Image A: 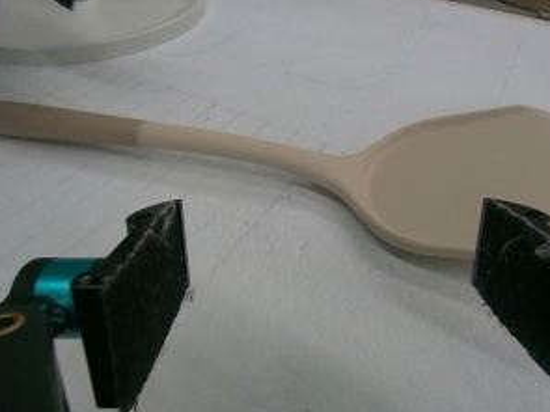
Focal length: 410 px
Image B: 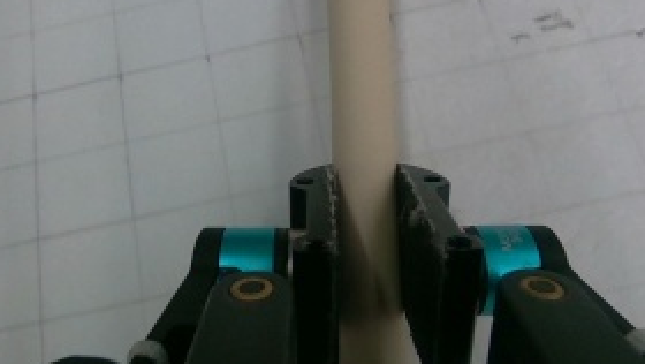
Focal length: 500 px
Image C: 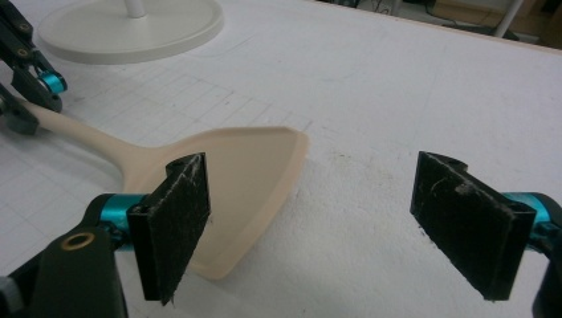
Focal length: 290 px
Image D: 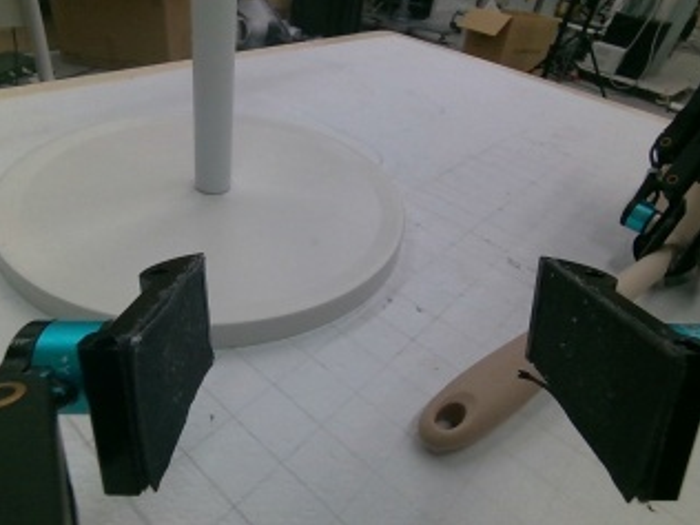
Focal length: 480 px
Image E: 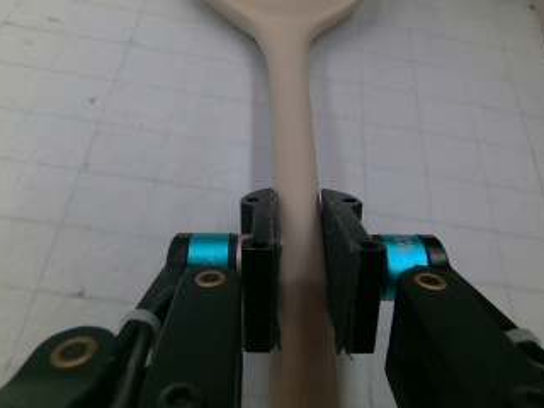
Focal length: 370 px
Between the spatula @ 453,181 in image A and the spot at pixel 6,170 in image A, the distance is 8.7 inches.
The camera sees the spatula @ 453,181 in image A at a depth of 6.9 inches.
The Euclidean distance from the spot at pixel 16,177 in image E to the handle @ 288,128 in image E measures 3.4 inches.
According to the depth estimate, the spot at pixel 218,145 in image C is 7.9 inches from the camera.
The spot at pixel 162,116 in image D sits 12.5 inches from the camera.
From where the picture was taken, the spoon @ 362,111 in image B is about 3.8 inches away.
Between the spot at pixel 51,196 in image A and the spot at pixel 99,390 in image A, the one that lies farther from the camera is the spot at pixel 51,196 in image A.
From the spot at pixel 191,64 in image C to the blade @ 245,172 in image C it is 6.5 inches.
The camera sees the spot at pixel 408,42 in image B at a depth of 5.1 inches.
